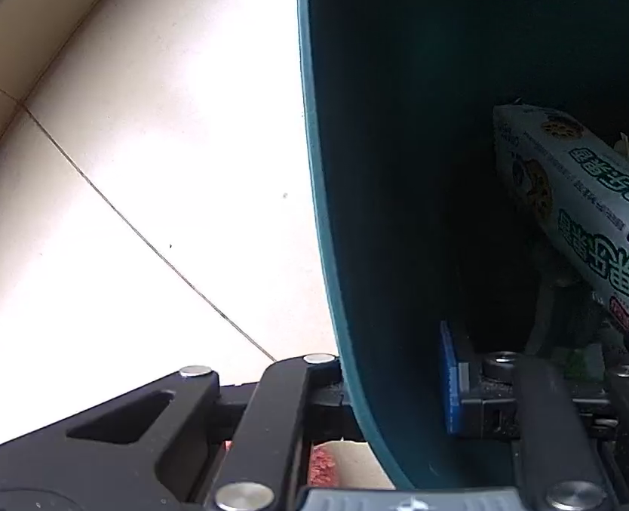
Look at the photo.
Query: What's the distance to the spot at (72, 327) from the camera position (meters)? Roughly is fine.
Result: 0.44 m.
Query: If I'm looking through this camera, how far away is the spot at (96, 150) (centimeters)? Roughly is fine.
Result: 47 cm.
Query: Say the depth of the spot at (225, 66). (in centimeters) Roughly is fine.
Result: 45 cm.
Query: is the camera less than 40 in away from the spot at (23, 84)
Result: Yes.
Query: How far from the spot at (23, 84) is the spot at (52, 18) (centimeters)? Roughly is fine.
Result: 7 cm.
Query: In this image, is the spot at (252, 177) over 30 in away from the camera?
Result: No.
